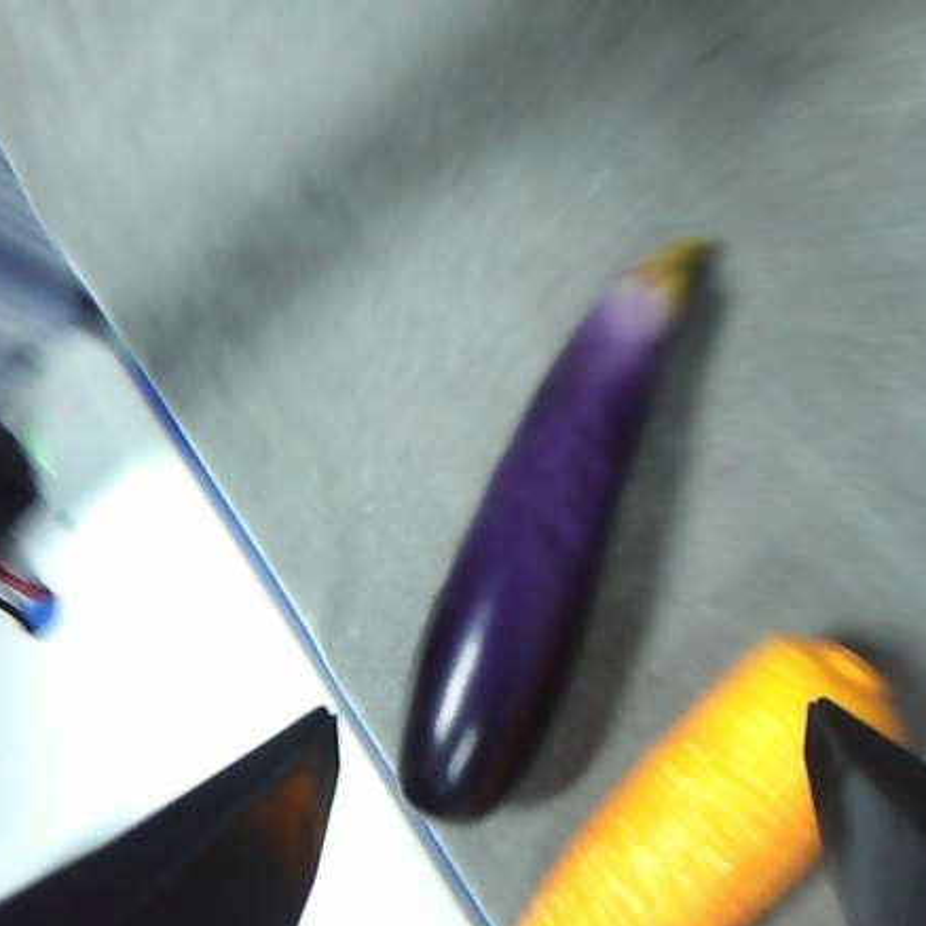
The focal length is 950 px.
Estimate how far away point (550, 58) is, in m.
0.370
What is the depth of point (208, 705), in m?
0.347
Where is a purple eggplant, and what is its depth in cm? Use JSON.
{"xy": [504, 624], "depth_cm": 26.8}
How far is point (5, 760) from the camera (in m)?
0.375
